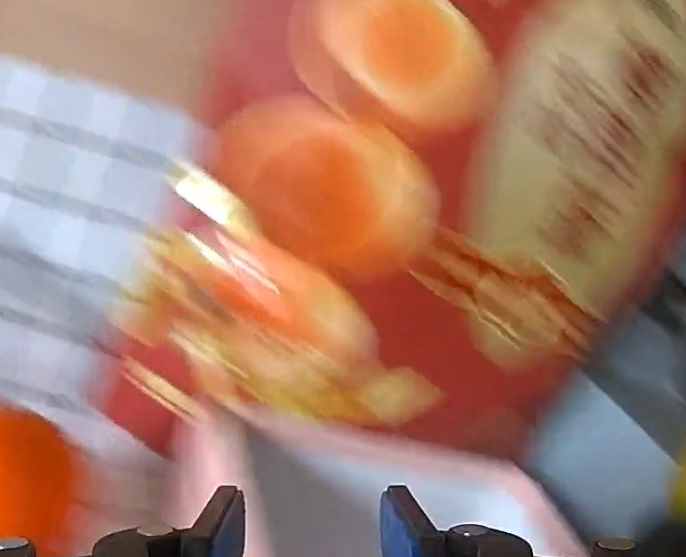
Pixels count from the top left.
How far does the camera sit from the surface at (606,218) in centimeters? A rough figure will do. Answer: 33 centimetres.
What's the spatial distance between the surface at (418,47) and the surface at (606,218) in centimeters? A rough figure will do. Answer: 14 centimetres.
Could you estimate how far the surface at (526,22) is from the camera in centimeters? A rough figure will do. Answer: 30 centimetres.
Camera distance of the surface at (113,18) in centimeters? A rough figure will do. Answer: 32 centimetres.
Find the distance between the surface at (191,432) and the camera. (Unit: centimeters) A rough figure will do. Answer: 34 centimetres.
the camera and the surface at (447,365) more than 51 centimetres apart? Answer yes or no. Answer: No.
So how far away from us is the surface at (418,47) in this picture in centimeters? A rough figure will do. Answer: 29 centimetres.
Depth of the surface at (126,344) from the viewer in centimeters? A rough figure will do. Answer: 34 centimetres.
